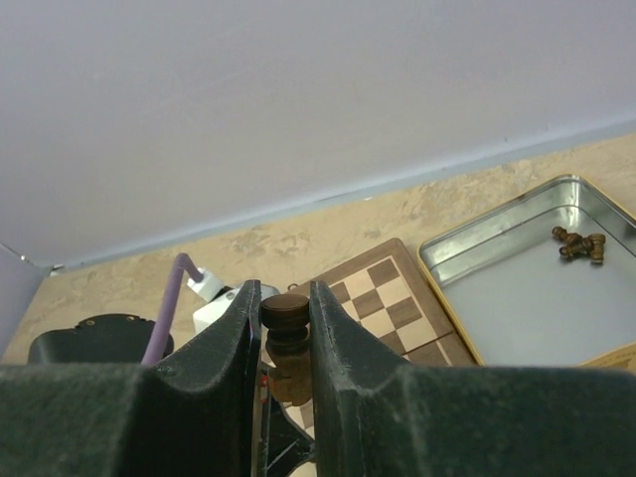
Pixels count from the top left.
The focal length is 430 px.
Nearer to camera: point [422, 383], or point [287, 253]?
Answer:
point [422, 383]
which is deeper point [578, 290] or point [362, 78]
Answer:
point [362, 78]
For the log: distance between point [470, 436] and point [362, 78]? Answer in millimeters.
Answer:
535
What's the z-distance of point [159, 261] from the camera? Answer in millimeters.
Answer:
732
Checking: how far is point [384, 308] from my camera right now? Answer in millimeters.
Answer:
475
